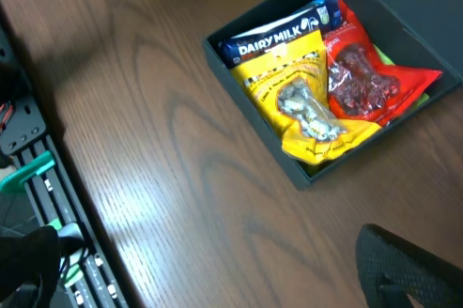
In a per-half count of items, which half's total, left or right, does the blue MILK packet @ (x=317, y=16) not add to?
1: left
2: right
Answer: 1
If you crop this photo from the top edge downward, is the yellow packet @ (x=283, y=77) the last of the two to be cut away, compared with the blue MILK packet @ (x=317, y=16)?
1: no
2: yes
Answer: 2
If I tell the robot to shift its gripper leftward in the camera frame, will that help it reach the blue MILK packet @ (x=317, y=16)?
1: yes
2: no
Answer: 2
